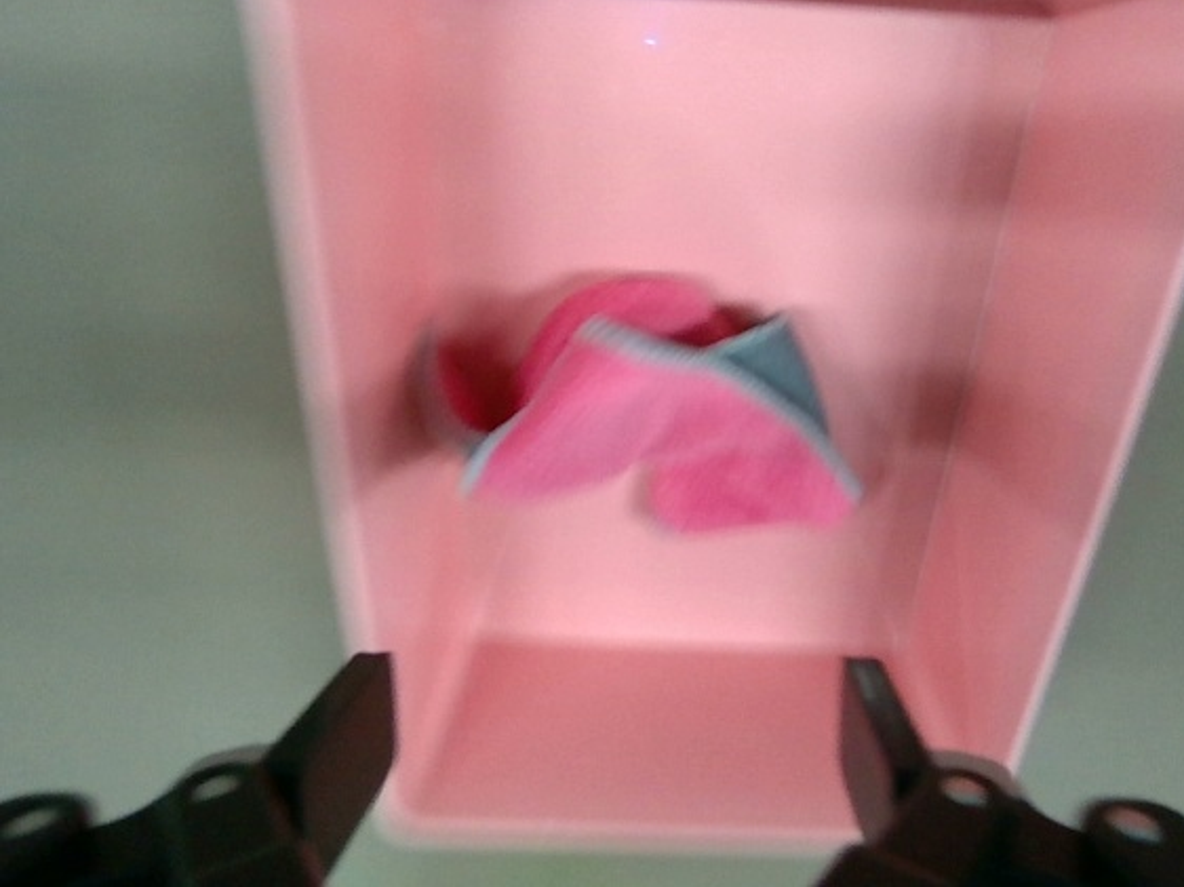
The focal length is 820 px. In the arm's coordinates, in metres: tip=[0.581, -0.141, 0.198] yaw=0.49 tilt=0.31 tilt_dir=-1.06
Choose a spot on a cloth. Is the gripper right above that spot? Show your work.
Cloth: at (654, 424)
Where the gripper would land: (641, 379)
Error right in the picture ≈ 0.004 m
Error up in the picture ≈ -0.020 m
Picture right, in the arm's axes = (cos(yaw), sin(yaw)) = (cos(0.49), sin(0.49)) = (0.882, 0.471)
Picture up, in the arm's axes = (-sin(yaw), cos(yaw)) = (-0.471, 0.882)
Move = error right × picture right + error up × picture up = 0.004 × (0.882, 0.471) + (-0.020) × (-0.471, 0.882) = (0.013, -0.016) m
Target = tip + move = (0.581, -0.141) + (0.013, -0.016) = (0.594, -0.157) m
Length of the move = √(0.013² + (-0.016)²) = 0.021 m
Lined up (within 0.02 m)? 0.021 ≥ 0.02, so no
